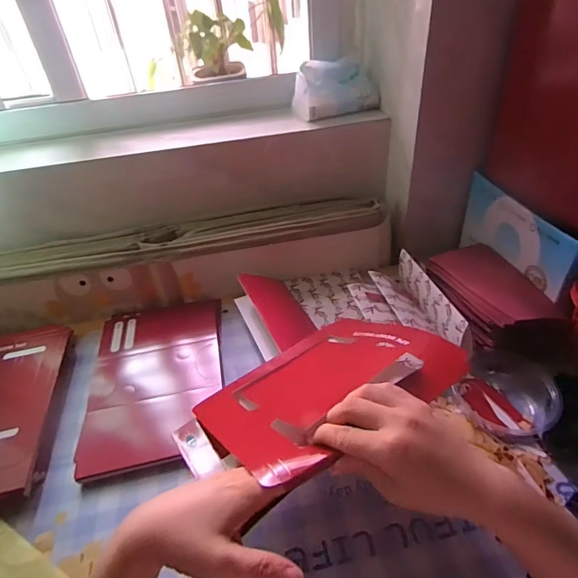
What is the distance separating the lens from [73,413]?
0.537 m

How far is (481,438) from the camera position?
46.3cm

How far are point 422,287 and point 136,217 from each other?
716 millimetres

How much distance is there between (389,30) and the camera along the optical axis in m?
0.629

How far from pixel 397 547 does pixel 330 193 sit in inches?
31.19

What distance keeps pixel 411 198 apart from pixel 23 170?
0.606 metres

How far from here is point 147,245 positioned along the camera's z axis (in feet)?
2.135

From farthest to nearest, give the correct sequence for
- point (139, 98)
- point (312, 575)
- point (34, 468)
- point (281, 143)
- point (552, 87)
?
point (281, 143) > point (139, 98) > point (552, 87) > point (34, 468) > point (312, 575)

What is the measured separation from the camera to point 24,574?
0.393 m

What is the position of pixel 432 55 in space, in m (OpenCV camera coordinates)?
(0.190, -0.310, 0.545)

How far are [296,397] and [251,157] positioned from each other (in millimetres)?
725

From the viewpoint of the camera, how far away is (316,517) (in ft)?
1.389

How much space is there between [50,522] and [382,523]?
1.150 ft

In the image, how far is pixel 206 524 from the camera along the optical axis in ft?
0.872

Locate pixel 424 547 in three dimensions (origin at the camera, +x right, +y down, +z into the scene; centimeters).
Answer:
(13.0, 24.8, 39.6)

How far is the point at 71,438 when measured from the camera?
511mm

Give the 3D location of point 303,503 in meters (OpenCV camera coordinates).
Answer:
(0.015, 0.225, 0.433)

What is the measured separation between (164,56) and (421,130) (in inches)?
25.95

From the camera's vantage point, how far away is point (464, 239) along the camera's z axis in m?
0.714

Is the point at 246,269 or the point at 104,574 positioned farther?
the point at 246,269

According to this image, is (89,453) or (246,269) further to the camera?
(246,269)

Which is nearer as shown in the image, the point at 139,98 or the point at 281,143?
the point at 139,98

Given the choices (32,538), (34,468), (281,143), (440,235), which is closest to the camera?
(32,538)
